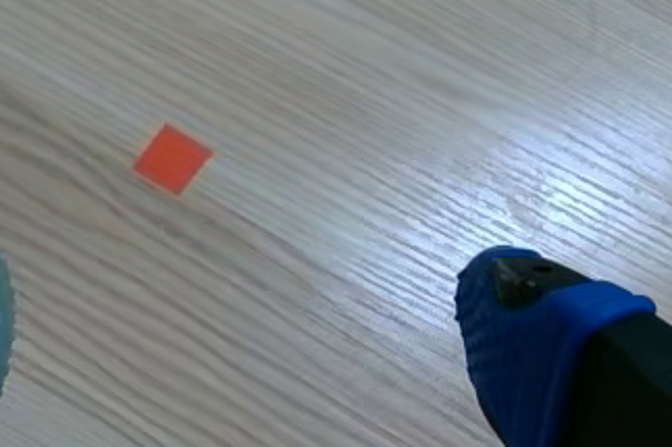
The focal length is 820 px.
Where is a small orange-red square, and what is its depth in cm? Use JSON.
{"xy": [175, 159], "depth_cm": 28.1}
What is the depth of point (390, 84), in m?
0.300
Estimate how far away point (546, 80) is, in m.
0.306
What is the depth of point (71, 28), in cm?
29.1
